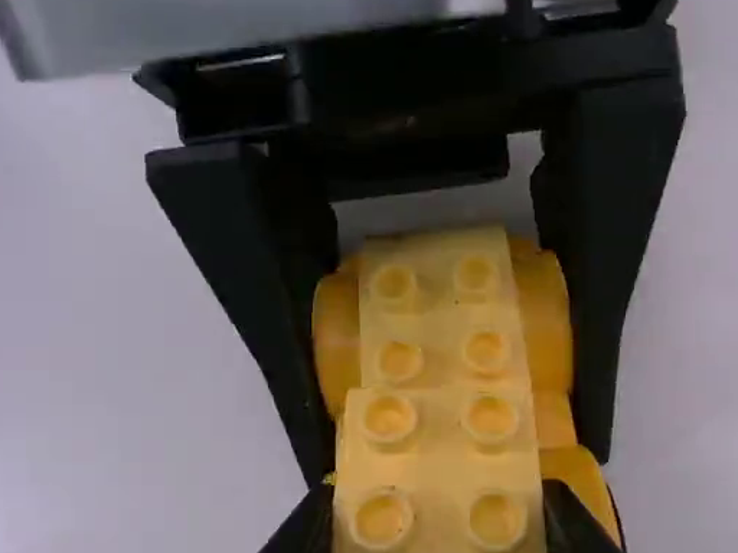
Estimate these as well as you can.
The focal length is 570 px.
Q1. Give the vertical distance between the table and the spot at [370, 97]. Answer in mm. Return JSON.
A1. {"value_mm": 74}

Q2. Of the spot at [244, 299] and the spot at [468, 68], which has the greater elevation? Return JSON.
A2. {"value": "spot at [468, 68]"}

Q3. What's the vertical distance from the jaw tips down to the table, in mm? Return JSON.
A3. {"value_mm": 43}

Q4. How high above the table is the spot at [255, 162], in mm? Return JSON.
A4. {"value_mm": 68}

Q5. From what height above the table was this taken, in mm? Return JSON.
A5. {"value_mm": 143}

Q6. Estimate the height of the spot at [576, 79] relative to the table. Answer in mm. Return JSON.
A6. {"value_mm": 74}

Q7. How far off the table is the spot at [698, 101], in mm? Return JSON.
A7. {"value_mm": 0}

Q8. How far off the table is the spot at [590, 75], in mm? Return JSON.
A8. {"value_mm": 75}

